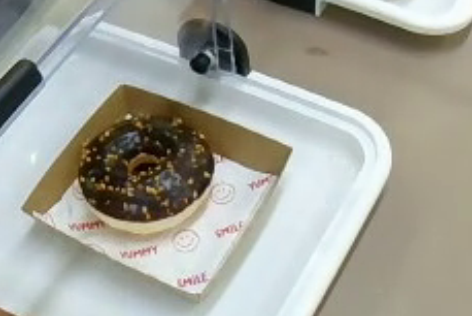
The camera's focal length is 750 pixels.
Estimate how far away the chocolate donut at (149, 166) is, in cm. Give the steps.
Real size: about 9.0 cm
Edge pixels: (79, 174), (213, 174)
Size in the image = 213 - 79 = 134 px
Distance = focal length * real size / size in the image = 750 * 9.0 / 134 = 50.4 cm
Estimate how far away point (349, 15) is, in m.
0.59
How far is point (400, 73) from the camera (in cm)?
55.8
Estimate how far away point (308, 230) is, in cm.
48.7
